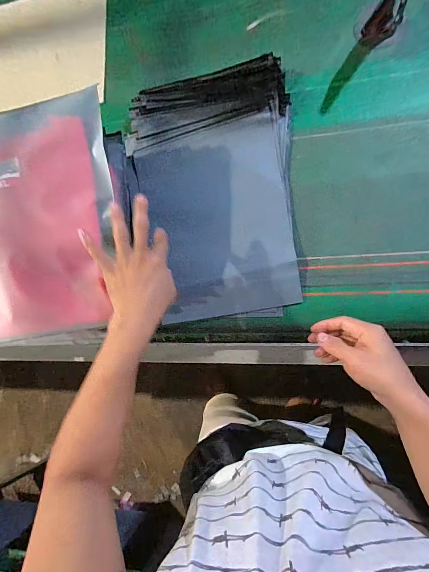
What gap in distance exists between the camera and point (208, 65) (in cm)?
64.8

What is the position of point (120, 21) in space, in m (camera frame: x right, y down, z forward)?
(-0.191, -0.498, 0.709)

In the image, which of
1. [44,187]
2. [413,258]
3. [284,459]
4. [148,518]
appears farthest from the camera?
[148,518]

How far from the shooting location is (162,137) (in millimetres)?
630

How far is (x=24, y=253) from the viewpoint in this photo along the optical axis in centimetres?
42.8

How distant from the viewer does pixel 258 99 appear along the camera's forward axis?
0.601 m

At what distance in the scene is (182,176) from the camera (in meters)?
0.621

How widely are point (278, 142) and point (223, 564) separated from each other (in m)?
0.609

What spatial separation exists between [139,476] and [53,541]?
51.12 inches

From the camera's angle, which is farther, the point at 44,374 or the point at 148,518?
the point at 44,374

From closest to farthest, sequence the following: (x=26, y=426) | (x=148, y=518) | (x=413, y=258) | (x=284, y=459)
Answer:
1. (x=284, y=459)
2. (x=413, y=258)
3. (x=148, y=518)
4. (x=26, y=426)

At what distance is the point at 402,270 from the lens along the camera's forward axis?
559mm

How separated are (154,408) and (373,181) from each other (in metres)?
1.229

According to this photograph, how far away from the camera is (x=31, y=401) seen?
160.0 cm

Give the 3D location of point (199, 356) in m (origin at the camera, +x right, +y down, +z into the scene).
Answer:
(-0.032, 0.141, 0.574)

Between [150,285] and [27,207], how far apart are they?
0.668ft

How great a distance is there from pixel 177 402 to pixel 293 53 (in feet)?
4.037

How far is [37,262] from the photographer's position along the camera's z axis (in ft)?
1.427

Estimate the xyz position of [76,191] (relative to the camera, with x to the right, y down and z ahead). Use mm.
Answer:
(-196, -123, 458)

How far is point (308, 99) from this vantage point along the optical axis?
623 mm

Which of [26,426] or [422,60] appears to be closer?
[422,60]

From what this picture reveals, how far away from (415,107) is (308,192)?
20.5 cm
